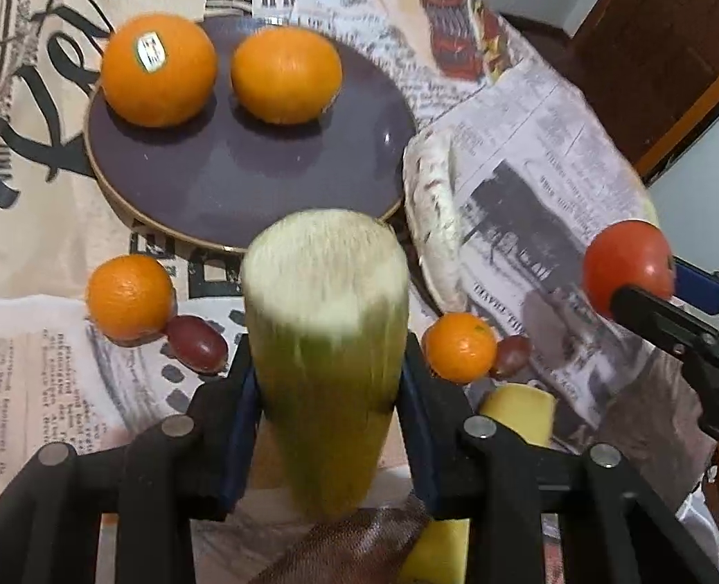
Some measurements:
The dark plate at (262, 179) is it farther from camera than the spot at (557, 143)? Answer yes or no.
No.
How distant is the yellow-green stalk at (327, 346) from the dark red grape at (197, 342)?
0.101 m.
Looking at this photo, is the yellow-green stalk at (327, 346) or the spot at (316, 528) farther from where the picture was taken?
The spot at (316, 528).
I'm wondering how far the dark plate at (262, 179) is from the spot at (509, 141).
0.195 m.
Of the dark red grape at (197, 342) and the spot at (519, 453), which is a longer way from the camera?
The dark red grape at (197, 342).
